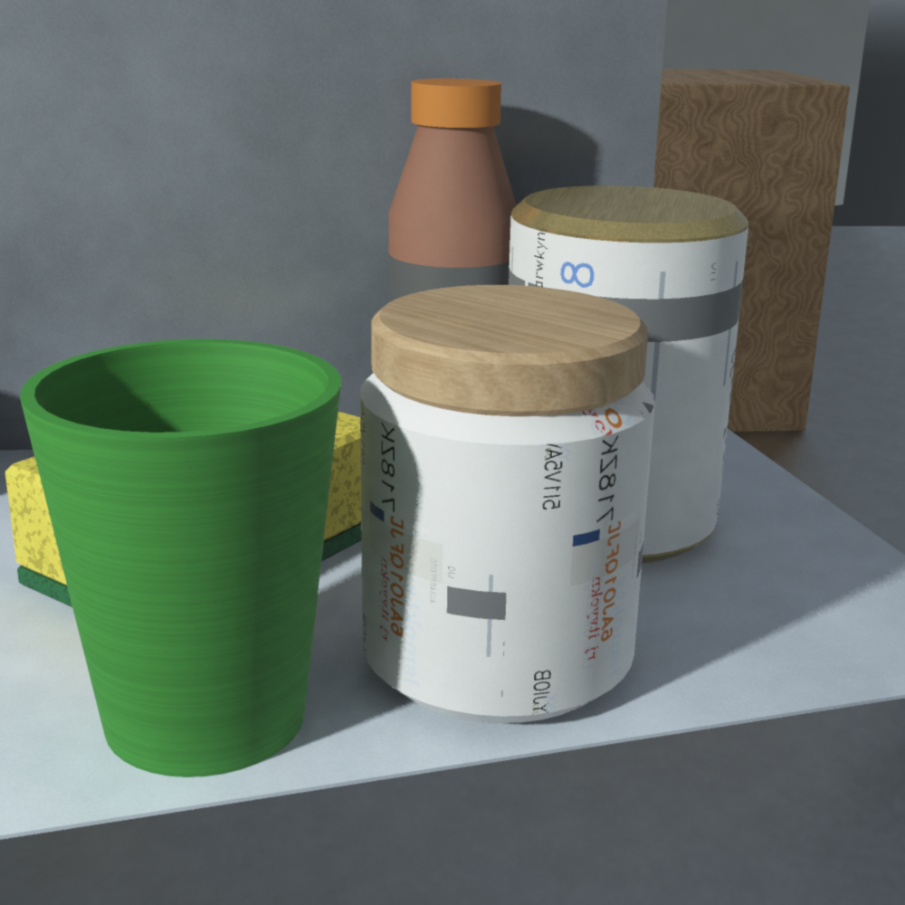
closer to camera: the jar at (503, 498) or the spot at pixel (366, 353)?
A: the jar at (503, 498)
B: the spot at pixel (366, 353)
A
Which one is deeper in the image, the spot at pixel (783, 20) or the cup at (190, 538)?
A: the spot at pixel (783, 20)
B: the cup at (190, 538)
A
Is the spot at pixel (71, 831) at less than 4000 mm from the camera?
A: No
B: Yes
B
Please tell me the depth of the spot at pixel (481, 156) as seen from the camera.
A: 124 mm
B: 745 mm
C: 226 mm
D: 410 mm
D
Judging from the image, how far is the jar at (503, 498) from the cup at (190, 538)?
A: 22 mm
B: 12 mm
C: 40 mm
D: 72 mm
D
